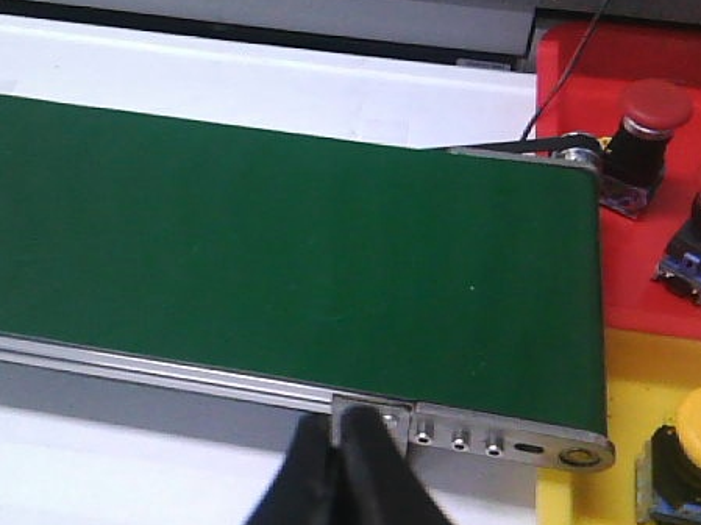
Are the camera and point (447, 253) more than 530 mm apart? Write 1 for yes and 0 for no. -> 0
Measure how far point (400, 505) and point (519, 152) are from each other. Measure in millimetres. -> Approximately 350 mm.
If I'm looking through this camera, how far away is point (119, 196)? Measure in millimetres. -> Approximately 379 mm.
What's the distance to point (400, 505) from the camera position? Measure in millimetres. -> Approximately 84 mm.
